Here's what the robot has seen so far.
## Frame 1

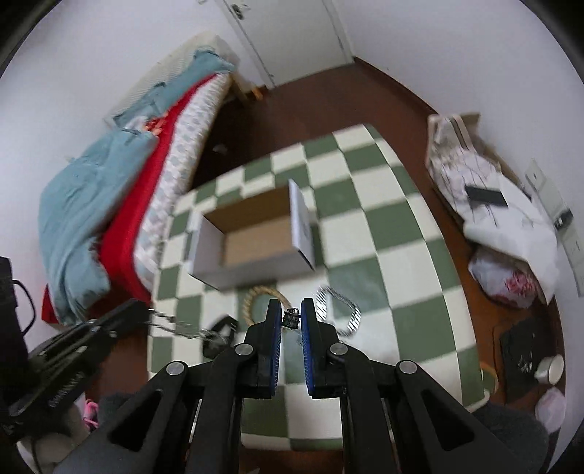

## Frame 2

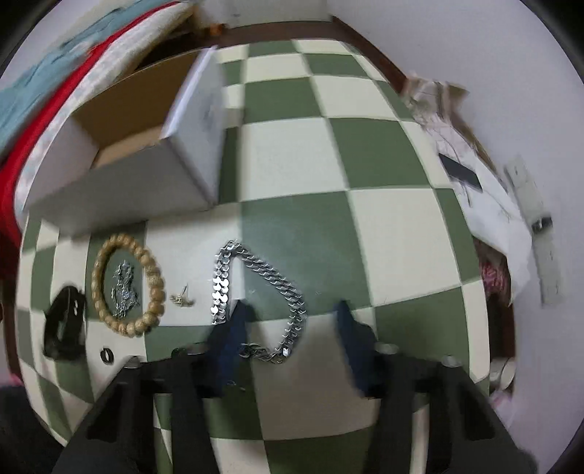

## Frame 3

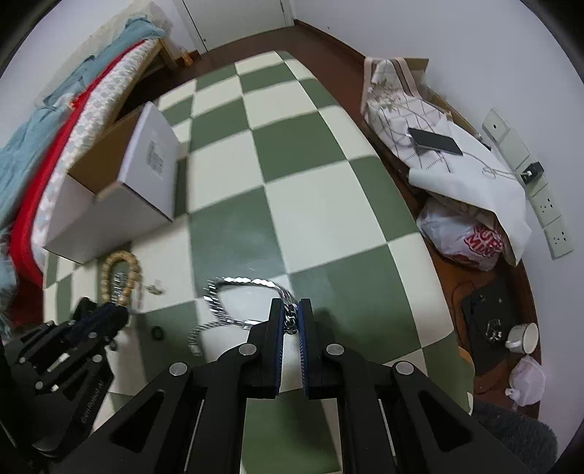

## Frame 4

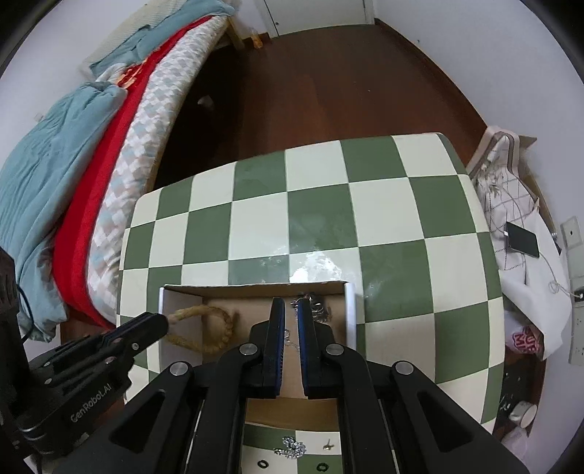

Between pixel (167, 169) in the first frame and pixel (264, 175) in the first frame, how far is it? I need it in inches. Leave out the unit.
18.1

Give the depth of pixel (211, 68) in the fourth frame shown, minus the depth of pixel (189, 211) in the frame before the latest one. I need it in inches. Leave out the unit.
43.5

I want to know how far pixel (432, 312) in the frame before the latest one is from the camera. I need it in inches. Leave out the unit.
5.0

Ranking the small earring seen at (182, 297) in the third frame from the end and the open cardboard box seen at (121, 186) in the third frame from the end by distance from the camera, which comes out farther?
small earring

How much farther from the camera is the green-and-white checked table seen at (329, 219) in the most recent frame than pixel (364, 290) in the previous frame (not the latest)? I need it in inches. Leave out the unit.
4.0

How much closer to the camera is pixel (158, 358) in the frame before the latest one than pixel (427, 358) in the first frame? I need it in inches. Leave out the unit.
2.3

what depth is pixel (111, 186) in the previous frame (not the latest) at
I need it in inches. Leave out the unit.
4.9

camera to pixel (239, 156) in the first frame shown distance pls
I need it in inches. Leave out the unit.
53.5

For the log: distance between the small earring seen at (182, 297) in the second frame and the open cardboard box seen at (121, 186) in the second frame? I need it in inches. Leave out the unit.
3.1

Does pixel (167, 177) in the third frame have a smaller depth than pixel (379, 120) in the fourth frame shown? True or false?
true

